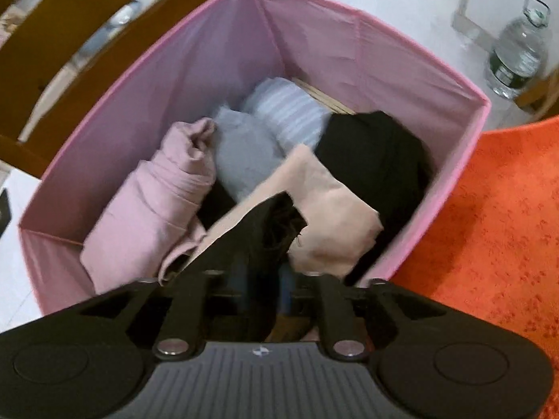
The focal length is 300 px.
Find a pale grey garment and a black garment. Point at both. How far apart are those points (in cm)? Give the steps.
Pale grey garment: pixel (248, 154), depth: about 30.4 cm
Black garment: pixel (368, 152), depth: about 28.2 cm
Difference across the image: about 11.9 cm
Depth difference = 30.4 - 28.2 = 2.2 cm
Straight-line distance = sqrt(difference across the image^2 + depth difference^2) = sqrt(11.9^2 + 2.2^2) = 12.1 cm
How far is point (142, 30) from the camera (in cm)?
29.5
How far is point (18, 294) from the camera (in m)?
1.086
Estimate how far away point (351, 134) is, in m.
0.297
